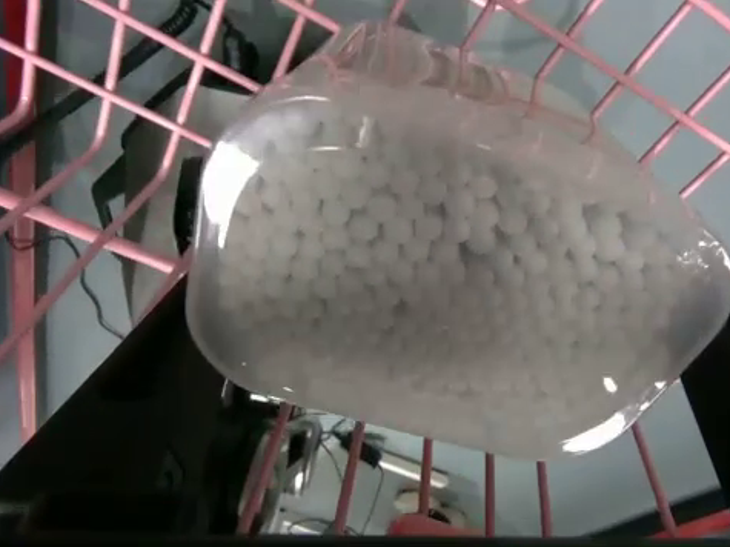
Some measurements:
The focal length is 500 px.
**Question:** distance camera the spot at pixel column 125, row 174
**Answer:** Judging by eye, the spot at pixel column 125, row 174 is 30.3in from the camera.

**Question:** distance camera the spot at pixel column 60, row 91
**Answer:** Judging by eye, the spot at pixel column 60, row 91 is 35.2in from the camera.

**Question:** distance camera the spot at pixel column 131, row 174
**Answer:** Judging by eye, the spot at pixel column 131, row 174 is 29.4in from the camera.

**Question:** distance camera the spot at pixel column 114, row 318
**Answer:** Judging by eye, the spot at pixel column 114, row 318 is 53.4in from the camera.

